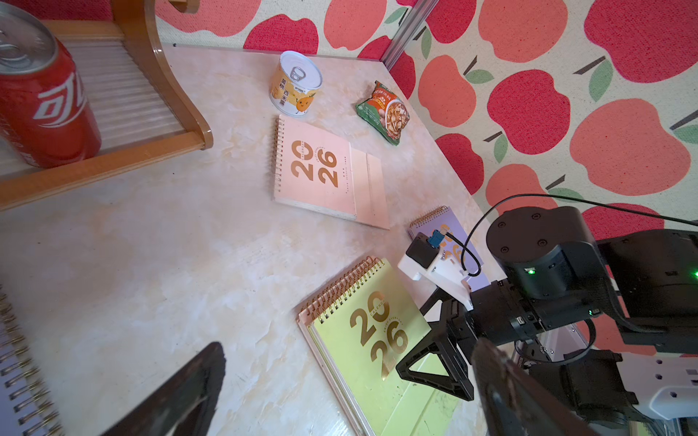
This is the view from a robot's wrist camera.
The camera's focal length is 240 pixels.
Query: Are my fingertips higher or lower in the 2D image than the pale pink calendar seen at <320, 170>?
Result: lower
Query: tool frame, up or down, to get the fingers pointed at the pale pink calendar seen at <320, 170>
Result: down
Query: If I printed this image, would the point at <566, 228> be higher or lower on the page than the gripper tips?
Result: higher
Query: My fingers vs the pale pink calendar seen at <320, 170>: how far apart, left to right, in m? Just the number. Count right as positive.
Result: -0.038
